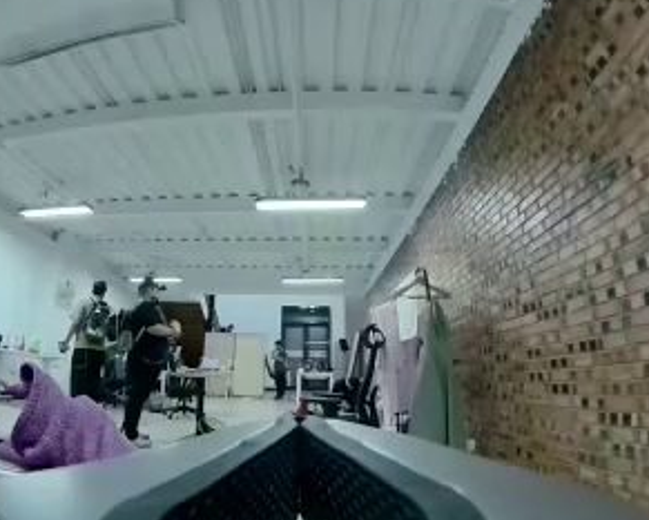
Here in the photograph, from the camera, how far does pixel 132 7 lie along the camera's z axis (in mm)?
1400

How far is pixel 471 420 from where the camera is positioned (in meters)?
2.306

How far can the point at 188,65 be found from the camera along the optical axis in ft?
7.228

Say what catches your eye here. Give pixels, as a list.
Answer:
- cloth (61,431)

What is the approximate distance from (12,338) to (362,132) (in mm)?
5198

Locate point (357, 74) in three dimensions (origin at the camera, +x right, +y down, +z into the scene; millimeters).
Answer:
(276, -1441, 2434)

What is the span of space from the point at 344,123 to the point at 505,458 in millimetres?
2859

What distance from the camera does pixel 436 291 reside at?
2357 mm

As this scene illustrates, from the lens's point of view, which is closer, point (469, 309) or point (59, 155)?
point (469, 309)

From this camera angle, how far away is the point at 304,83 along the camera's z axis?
2510 millimetres

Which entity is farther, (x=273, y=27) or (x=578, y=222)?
(x=273, y=27)

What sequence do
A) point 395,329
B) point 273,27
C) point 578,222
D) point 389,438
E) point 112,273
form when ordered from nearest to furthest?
point 389,438 < point 578,222 < point 273,27 < point 395,329 < point 112,273

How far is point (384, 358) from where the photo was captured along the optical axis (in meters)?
2.860

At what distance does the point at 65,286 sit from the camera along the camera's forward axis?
4.314 m

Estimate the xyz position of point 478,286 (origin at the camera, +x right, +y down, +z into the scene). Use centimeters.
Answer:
(111.1, 19.4, 234.2)

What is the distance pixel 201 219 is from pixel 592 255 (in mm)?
4296

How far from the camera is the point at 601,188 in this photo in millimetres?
1171

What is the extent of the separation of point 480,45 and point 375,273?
3310 mm
